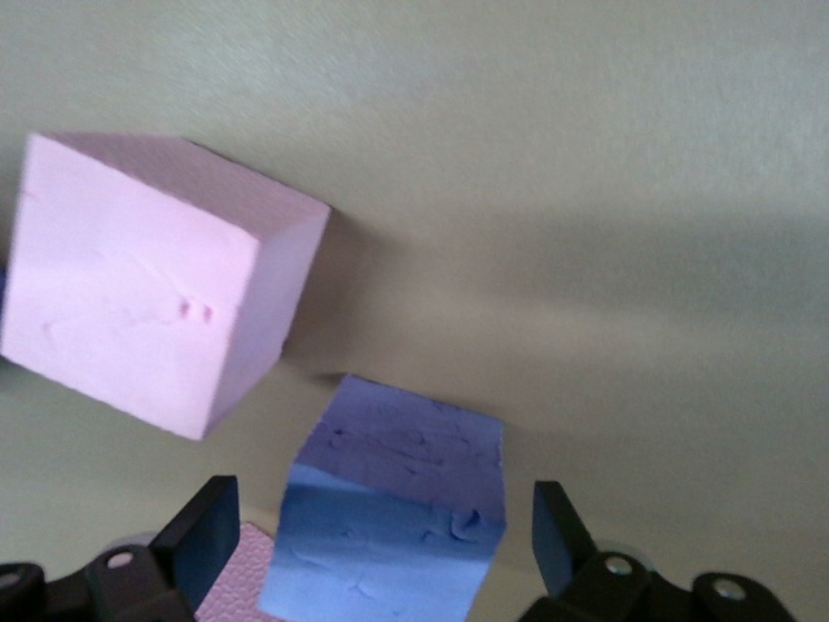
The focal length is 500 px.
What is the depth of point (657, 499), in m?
0.19
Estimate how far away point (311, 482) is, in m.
0.14
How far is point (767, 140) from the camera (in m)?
0.15
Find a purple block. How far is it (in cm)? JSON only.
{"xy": [162, 255], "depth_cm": 12.2}
